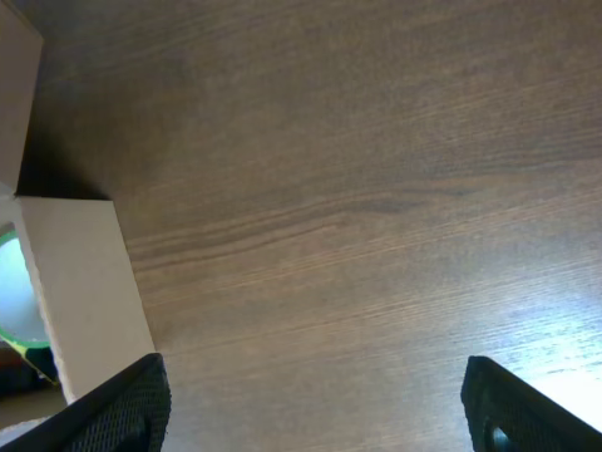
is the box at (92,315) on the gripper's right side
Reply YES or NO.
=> NO
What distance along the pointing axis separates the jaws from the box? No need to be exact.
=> 0.16 m
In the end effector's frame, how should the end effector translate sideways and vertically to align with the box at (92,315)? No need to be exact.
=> left 0.16 m / down 0.11 m
